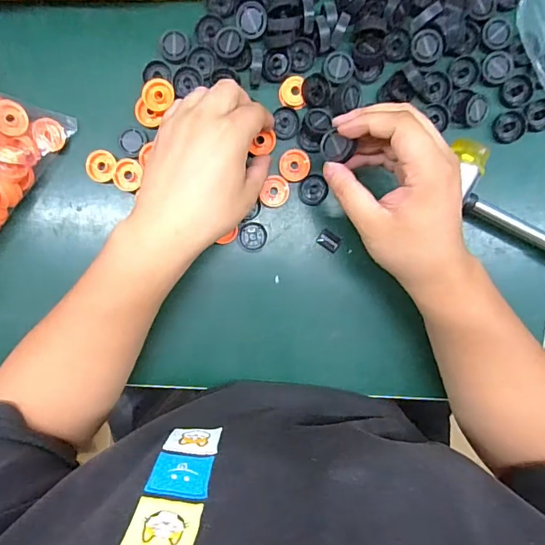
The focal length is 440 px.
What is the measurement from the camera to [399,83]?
38.8 centimetres

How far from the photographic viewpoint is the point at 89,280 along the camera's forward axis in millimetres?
317

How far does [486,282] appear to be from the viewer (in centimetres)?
34.7

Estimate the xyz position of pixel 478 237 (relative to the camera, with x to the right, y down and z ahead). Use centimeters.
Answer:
(18.1, -2.9, 41.2)

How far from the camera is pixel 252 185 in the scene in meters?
0.34

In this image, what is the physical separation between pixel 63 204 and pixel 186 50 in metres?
0.17

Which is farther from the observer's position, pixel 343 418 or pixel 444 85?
pixel 444 85

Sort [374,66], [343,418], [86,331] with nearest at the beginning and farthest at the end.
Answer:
1. [86,331]
2. [343,418]
3. [374,66]

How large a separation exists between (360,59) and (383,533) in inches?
14.11

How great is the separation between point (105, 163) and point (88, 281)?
0.382 feet

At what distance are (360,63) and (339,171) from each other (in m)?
0.13

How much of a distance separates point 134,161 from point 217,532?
28.6cm

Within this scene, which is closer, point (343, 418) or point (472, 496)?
point (472, 496)

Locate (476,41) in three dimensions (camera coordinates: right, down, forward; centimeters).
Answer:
(16.6, -18.8, 39.8)

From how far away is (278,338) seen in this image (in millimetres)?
402

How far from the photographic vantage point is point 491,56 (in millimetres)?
399

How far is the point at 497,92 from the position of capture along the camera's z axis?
406 millimetres

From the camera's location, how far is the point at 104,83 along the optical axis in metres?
0.39

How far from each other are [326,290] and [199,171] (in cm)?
16.6

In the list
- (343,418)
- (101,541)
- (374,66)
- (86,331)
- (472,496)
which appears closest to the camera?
(101,541)

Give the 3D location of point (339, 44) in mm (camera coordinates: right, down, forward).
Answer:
(53, -186, 387)

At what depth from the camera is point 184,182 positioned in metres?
0.30

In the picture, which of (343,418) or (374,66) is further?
(374,66)
